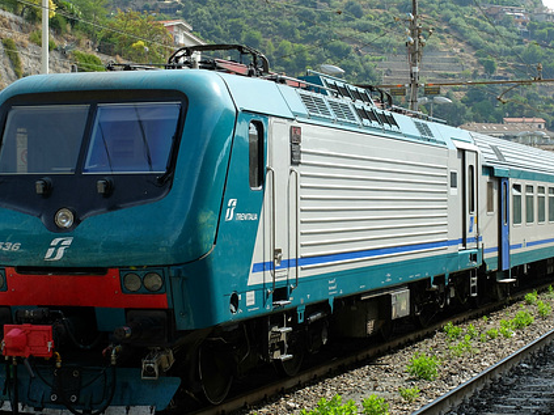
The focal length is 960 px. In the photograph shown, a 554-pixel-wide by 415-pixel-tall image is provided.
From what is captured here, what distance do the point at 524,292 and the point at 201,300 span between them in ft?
53.0

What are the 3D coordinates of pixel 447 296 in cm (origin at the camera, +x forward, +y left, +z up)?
(1643, -293, -153)

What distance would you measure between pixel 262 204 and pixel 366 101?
4133 mm

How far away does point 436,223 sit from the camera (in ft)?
48.5

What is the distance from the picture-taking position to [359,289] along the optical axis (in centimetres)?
1174

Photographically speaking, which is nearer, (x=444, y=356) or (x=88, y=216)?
(x=88, y=216)

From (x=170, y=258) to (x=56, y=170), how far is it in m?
1.54

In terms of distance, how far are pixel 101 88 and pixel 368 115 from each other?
4307 mm

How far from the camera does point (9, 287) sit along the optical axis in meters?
8.59

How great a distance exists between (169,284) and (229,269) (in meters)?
0.65

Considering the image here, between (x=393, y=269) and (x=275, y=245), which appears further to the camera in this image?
(x=393, y=269)

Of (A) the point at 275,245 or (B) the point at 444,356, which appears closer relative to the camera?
(A) the point at 275,245

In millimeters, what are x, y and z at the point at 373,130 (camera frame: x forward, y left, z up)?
(12180, -1235, 985)

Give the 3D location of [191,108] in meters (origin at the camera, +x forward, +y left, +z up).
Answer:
(8.57, 0.76, 0.89)

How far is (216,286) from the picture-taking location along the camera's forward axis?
8.33 meters

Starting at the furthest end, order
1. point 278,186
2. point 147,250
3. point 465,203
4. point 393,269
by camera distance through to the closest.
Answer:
point 465,203, point 393,269, point 278,186, point 147,250

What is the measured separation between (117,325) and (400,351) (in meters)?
6.43

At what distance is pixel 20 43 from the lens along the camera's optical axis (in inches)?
2398

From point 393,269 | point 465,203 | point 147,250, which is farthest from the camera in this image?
point 465,203

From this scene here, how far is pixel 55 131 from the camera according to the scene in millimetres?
9012

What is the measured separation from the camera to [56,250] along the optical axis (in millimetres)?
8410

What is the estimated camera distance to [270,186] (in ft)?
30.9

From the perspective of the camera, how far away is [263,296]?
9.35 m
